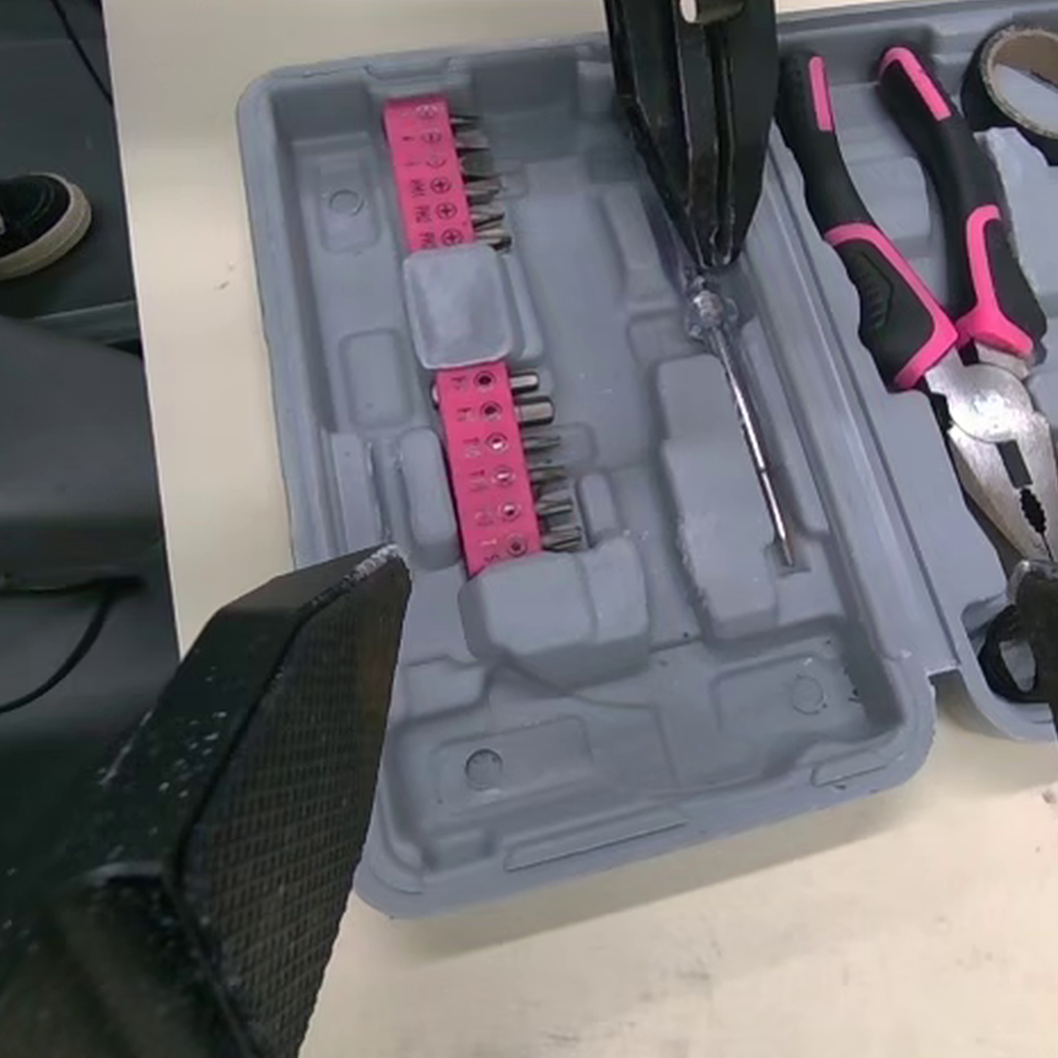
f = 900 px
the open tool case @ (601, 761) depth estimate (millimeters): 178
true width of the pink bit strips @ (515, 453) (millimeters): 16
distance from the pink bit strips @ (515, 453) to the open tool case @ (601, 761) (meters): 0.067
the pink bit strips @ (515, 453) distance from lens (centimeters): 19.3
